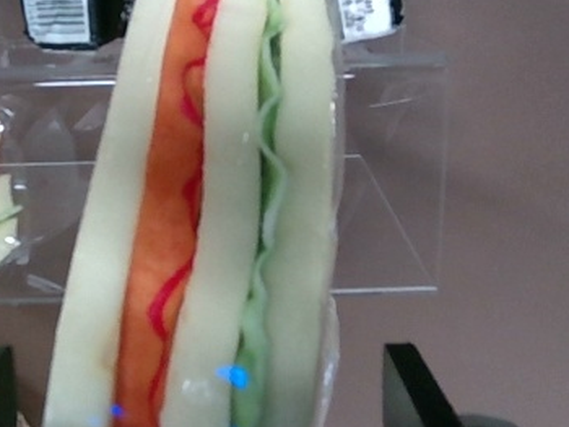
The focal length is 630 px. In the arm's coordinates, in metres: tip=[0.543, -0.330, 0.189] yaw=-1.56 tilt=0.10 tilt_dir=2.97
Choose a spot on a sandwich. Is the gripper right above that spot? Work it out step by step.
Sandwich: pixel (184, 393)
Going straight down, the gripper lands at: (205, 350)
Error right in the picture ≈ 0.000 m
Error up in the picture ≈ 0.015 m (measured in the arm's xy plane; from this camera angle, the point appears below the landing spot)
Picture right, in the arm's axes = (cos(yaw), sin(yaw)) = (cos(-1.56), sin(-1.56)) = (0.011, -1.000)
Picture up, in the arm's axes = (-sin(yaw), cos(yaw)) = (1.000, 0.011)
Move = error right * picture right + error up * picture up = 0.000 * (0.011, -1.000) + 0.015 * (1.000, 0.011) = (0.015, 0.000) m
New position = tip + move = (0.543, -0.330) + (0.015, 0.000) = (0.558, -0.330) m
Length of the move = sqrt(0.015^2 + 0.000^2) = 0.015 m
Lined up (within 0.02 m)? 0.015 < 0.02, so yes
